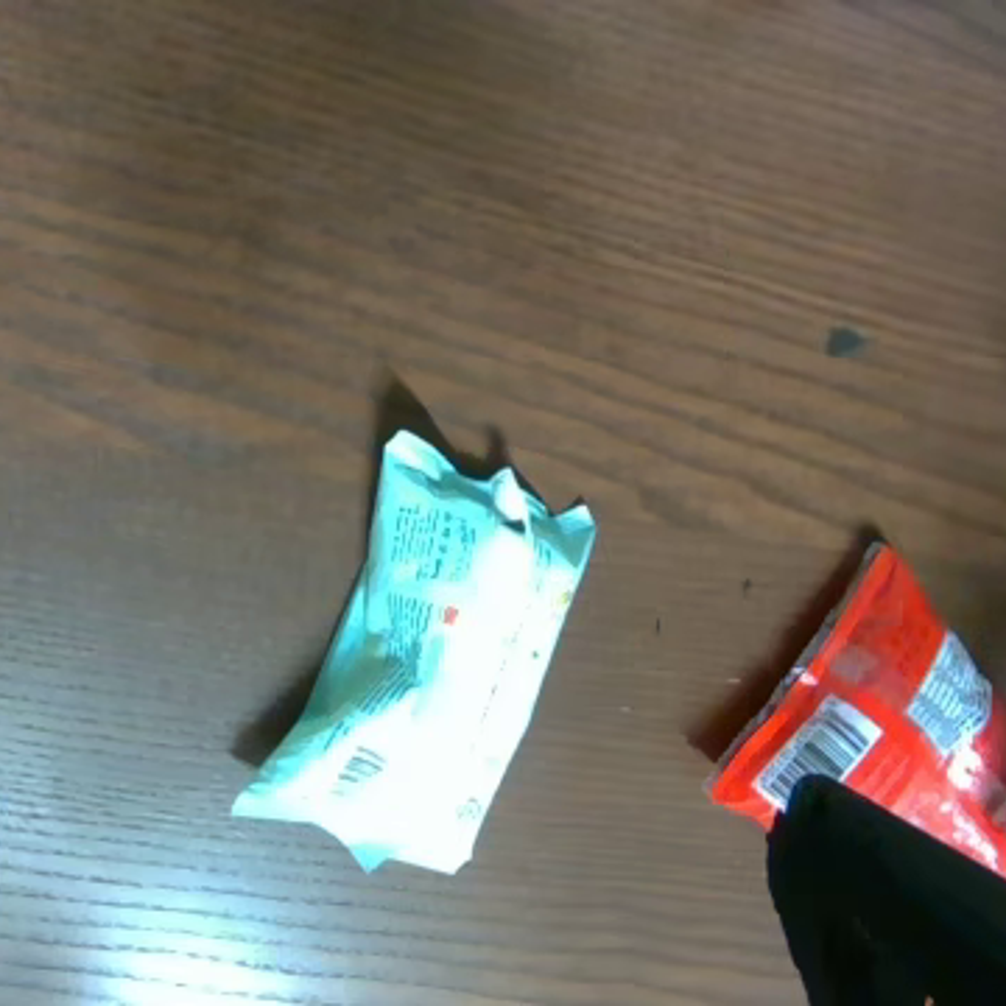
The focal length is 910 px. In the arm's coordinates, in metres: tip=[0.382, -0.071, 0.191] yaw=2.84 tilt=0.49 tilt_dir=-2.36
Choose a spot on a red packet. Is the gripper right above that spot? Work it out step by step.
Red packet: pixel (884, 716)
Going straight down, the gripper lands at: (216, 593)
Error right in the picture ≈ 0.224 m
Error up in the picture ≈ -0.043 m
Picture right, in the arm's axes = (cos(yaw), sin(yaw)) = (cos(2.84), sin(2.84)) = (-0.955, 0.297)
Picture up, in the arm's axes = (-sin(yaw), cos(yaw)) = (-0.297, -0.955)
Move = error right × picture right + error up × picture up = 0.224 × (-0.955, 0.297) + (-0.043) × (-0.297, -0.955) = (-0.201, 0.108) m
Target = tip + move = (0.382, -0.071) + (-0.201, 0.108) = (0.181, 0.037) m
Distance to move = √((-0.201)² + 0.108²) = 0.228 m
Lined up (within 0.02 m)? 0.228 ≥ 0.02, so no
